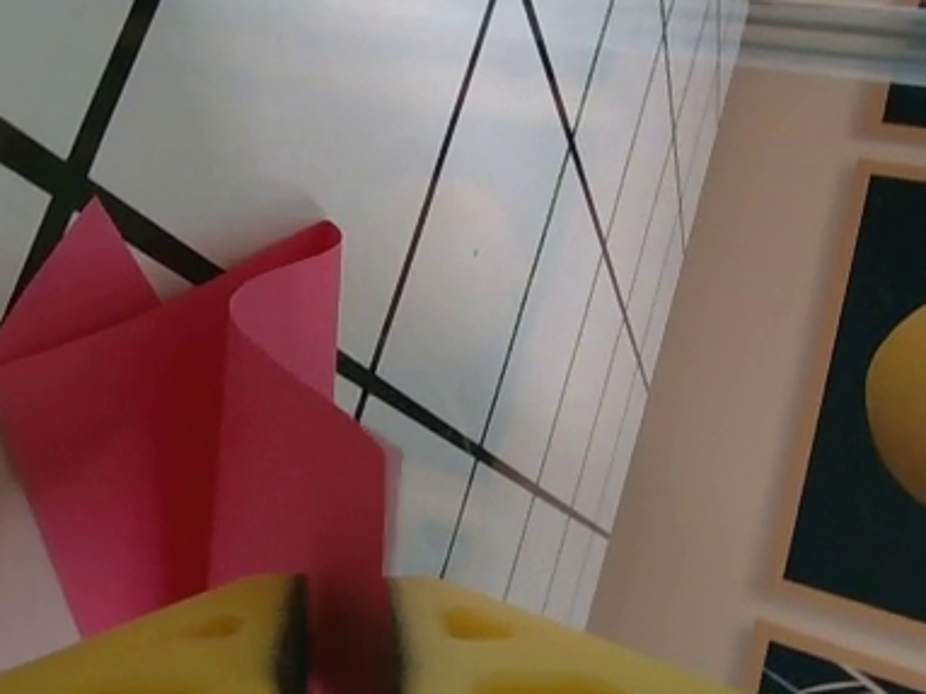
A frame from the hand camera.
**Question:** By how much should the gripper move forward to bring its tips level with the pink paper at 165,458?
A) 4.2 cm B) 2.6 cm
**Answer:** B

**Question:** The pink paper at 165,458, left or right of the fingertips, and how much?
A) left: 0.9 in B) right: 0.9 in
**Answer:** A

